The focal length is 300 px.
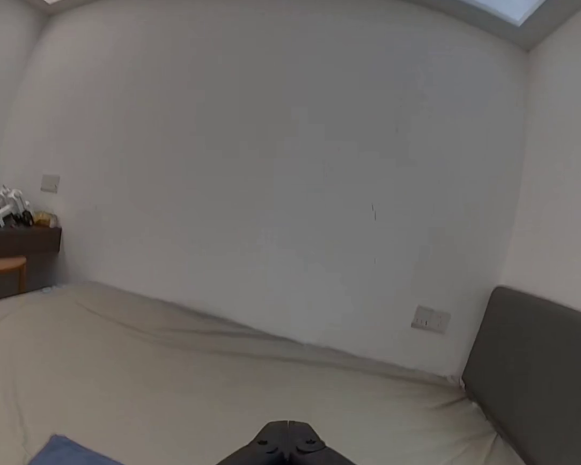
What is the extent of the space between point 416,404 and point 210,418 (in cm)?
73.3

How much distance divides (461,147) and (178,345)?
1459 mm

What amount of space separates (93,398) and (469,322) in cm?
148.8

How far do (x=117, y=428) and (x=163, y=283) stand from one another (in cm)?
94.0

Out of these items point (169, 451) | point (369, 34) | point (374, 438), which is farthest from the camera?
point (369, 34)

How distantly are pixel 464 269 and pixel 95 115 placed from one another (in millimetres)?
2087

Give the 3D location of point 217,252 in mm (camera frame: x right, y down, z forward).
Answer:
(-330, 85, 1355)

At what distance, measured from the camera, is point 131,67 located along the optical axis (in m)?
1.45

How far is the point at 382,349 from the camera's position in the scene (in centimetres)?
126.9

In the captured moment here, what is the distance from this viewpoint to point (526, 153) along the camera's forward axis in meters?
1.21

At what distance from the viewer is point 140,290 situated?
1.39 metres

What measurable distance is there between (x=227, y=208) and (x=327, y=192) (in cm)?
44.5

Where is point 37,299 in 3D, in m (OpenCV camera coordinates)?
(-1.072, 0.222, 0.977)

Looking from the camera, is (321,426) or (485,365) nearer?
(321,426)

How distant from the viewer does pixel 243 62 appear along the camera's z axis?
1.38 m

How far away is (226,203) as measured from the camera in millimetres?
1356

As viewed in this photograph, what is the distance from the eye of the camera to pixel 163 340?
976mm

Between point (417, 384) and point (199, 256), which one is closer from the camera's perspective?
point (417, 384)

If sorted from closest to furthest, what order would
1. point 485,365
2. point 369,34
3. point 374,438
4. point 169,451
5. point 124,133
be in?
1. point 169,451
2. point 374,438
3. point 485,365
4. point 369,34
5. point 124,133

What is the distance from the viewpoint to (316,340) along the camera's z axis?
1.30 metres

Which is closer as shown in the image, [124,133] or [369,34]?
[369,34]

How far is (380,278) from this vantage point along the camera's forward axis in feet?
4.20

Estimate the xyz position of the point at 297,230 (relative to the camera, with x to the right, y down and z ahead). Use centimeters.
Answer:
(3.0, -1.1, 132.2)
